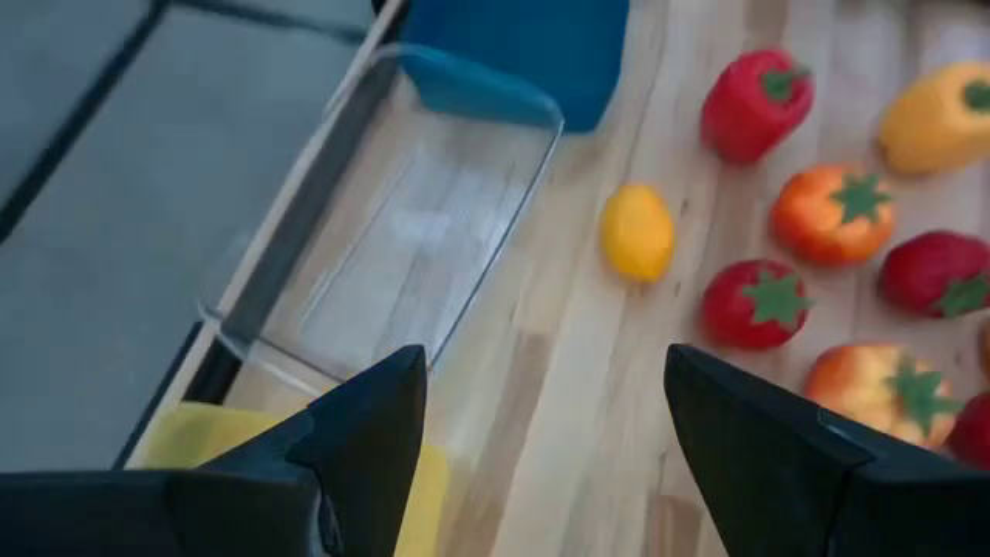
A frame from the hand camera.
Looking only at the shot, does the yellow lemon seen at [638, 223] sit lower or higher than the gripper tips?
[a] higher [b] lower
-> [a]
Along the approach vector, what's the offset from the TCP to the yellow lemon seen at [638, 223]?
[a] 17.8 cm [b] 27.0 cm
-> [b]
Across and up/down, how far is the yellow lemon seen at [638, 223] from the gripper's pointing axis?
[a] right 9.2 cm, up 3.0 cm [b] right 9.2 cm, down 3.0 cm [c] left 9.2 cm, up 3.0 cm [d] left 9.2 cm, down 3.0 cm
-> [b]
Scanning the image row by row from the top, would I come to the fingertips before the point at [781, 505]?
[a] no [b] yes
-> [b]
